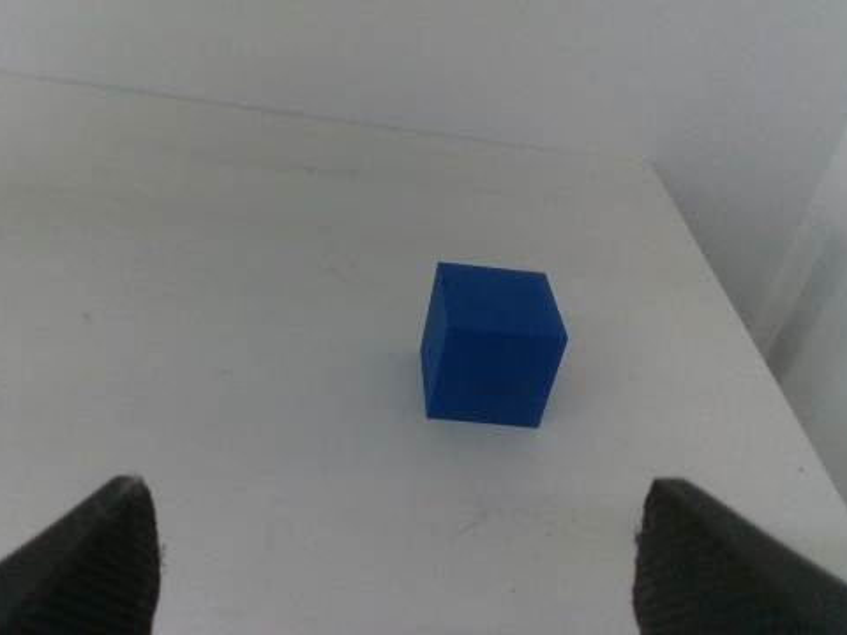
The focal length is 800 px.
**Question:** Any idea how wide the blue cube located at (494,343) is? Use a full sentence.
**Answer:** The blue cube located at (494,343) measures 6.4 centimetres across.

